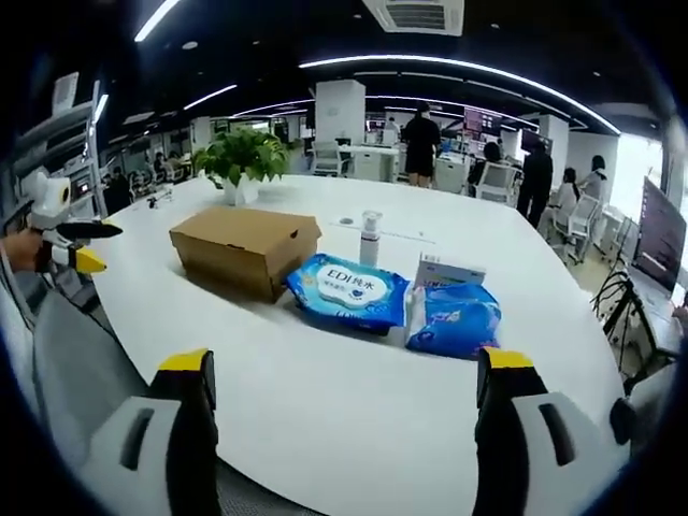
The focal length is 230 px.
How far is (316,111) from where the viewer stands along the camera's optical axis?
490.8 centimetres

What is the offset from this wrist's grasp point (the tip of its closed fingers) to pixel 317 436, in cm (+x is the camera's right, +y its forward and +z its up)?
(-3.9, 4.4, -12.8)

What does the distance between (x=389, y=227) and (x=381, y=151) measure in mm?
2848

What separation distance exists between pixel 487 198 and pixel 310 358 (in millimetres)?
2718

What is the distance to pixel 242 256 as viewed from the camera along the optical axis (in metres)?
0.32

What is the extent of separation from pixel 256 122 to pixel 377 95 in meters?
3.45

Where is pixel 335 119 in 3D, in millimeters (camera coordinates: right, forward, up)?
(-226, 4946, 3354)

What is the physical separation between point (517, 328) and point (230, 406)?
1.401ft

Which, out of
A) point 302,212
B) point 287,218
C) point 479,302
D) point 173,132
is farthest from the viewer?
point 173,132

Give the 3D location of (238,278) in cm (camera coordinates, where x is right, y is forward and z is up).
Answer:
(-18.3, 35.6, -4.3)

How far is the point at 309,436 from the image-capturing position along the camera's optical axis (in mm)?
170

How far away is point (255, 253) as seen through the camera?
11.99 inches

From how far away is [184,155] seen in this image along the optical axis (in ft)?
15.02

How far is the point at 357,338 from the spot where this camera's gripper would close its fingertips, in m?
0.17

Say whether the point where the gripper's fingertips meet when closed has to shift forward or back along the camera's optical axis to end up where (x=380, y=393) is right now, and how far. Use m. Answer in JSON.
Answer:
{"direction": "forward", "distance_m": 0.090}

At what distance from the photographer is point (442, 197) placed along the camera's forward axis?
36.19 inches

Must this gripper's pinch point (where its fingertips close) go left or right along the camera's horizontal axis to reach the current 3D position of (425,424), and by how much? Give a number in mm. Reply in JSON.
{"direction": "right", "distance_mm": 74}

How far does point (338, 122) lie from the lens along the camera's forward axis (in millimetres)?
4970

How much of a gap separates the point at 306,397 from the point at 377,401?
3.09 inches

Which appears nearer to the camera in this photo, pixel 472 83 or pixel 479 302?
pixel 479 302

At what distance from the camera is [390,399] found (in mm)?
210

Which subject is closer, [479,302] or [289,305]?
[479,302]

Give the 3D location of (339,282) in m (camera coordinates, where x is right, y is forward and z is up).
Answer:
(-0.009, 0.339, -0.042)

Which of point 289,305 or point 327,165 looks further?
point 327,165

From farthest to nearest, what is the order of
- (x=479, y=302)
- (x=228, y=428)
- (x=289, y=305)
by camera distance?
(x=289, y=305), (x=479, y=302), (x=228, y=428)

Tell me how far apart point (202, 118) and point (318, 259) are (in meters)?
6.81

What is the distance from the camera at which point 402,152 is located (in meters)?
2.93
